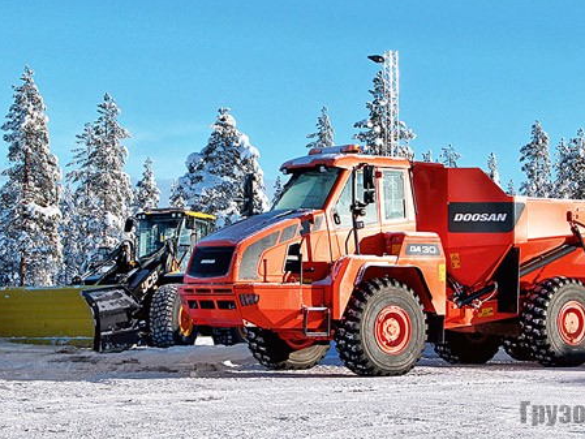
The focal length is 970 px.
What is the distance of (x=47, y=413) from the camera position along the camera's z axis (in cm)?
882

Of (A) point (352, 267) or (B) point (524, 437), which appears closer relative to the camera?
(B) point (524, 437)

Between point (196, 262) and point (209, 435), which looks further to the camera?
point (196, 262)

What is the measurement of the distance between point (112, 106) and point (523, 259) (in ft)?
163

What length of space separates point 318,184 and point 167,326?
6.37m

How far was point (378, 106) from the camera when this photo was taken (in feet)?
163

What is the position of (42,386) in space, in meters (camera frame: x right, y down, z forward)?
(-2.91, 1.95, 11.43)

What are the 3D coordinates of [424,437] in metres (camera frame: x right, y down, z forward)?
(0.96, 1.59, 7.02)

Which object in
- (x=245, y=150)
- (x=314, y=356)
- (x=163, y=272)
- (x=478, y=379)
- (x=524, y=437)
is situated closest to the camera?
(x=524, y=437)

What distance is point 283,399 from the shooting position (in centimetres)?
959

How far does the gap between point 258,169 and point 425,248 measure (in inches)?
1327

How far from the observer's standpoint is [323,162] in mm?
12448

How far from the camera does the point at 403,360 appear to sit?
1197cm

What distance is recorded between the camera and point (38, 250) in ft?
151

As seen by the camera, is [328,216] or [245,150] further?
[245,150]

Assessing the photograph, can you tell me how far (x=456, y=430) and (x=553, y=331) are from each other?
21.0 feet

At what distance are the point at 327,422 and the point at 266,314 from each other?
12.1 feet

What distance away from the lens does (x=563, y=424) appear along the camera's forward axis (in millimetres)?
7598

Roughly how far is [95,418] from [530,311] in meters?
7.05

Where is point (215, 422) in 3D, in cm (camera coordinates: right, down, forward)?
(-63, 166, 792)

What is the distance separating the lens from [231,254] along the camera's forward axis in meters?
11.5

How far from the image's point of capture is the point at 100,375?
1265 cm

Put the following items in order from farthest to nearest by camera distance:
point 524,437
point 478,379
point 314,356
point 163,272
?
1. point 163,272
2. point 314,356
3. point 478,379
4. point 524,437
